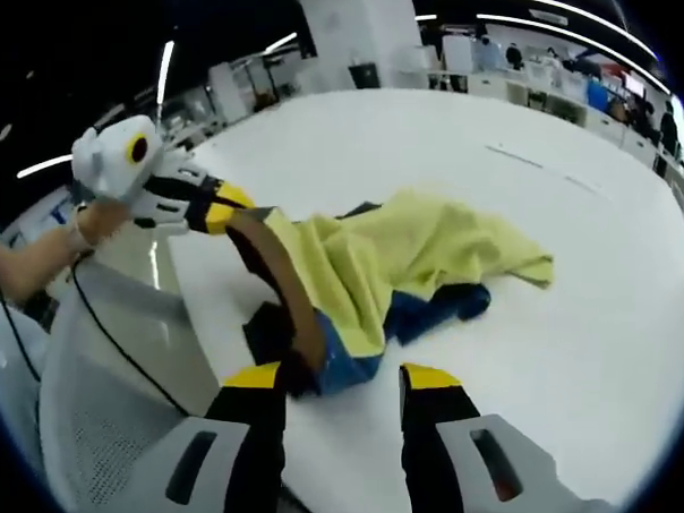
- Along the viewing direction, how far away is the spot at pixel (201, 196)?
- 0.192 meters
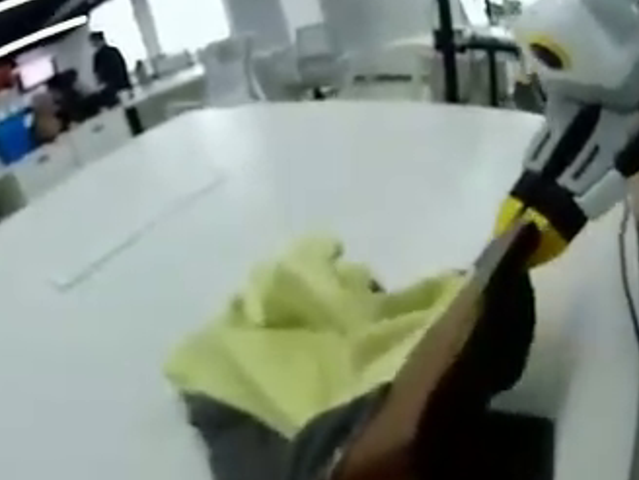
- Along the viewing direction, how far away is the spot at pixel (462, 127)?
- 0.665 meters
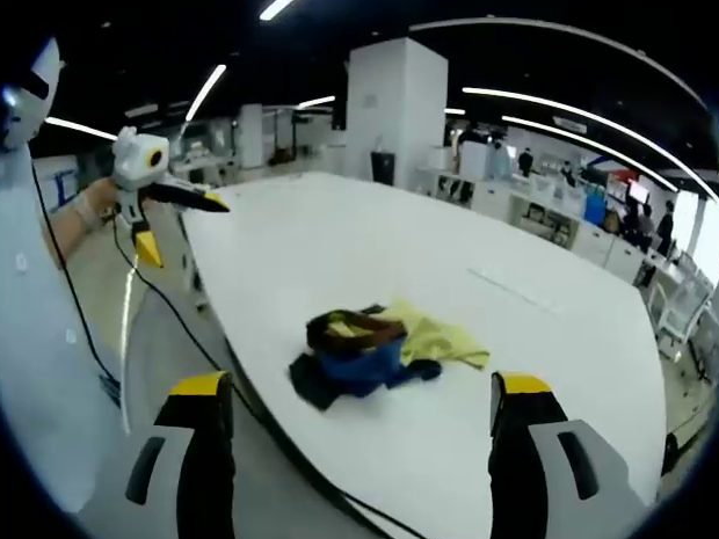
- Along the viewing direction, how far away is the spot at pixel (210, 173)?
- 4.679 meters
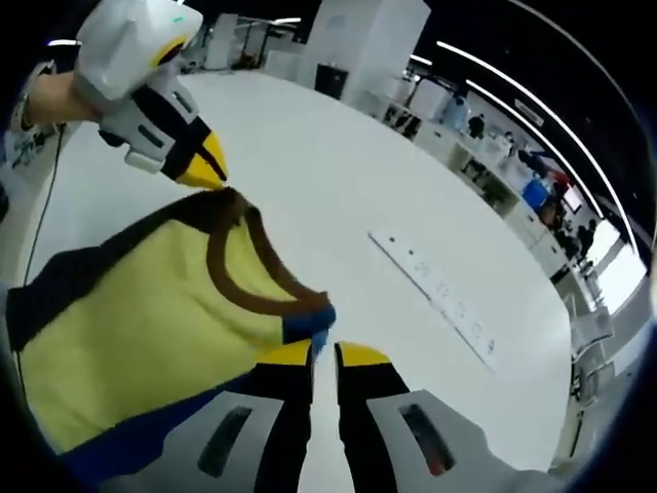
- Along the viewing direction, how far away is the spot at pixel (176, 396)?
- 0.109 meters
